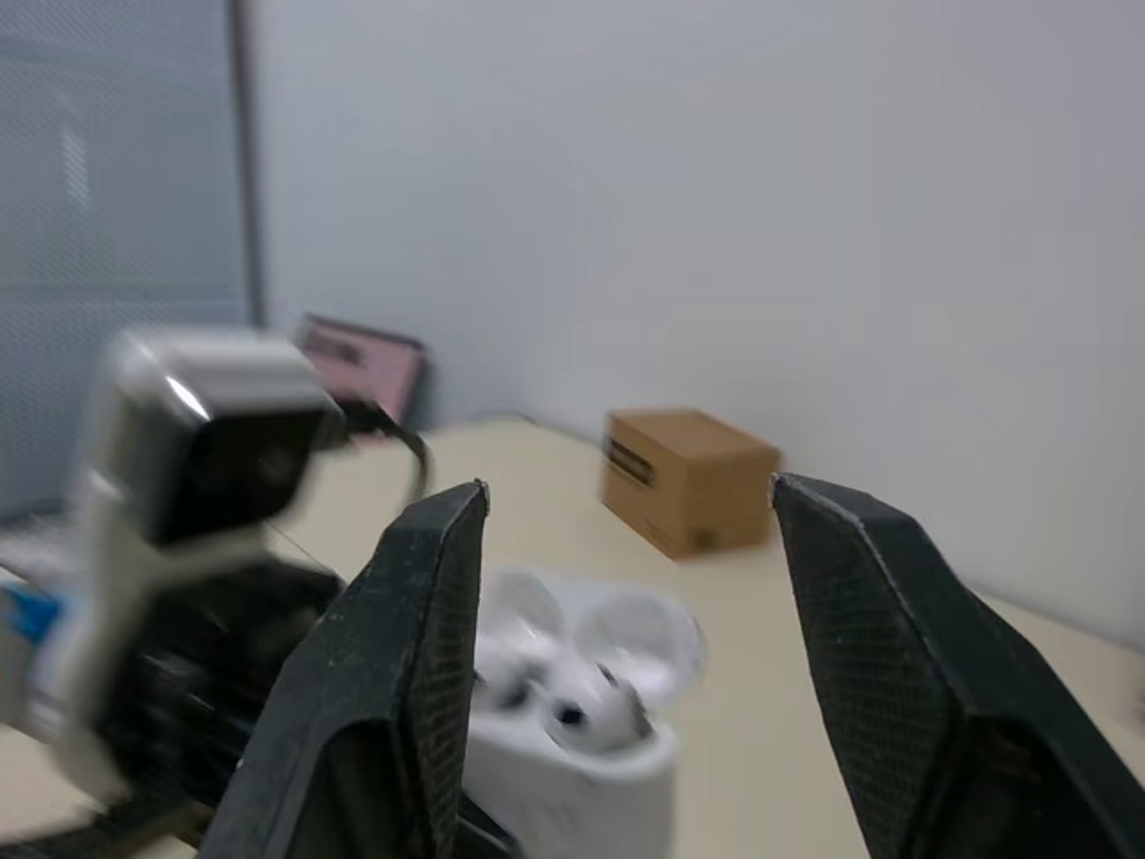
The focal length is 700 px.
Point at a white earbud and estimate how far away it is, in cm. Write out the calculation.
Position in the image: (594, 716)
Opposite edges: (548, 706), (643, 706)
Size in the image = 643 − 548 = 95 px
True size ≈ 1.8 cm
Depth = focal length × true size / size in the image = 700 × 1.8 / 95 = 13.3 cm
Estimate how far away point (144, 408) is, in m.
0.150
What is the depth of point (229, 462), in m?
0.159
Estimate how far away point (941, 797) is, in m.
0.062
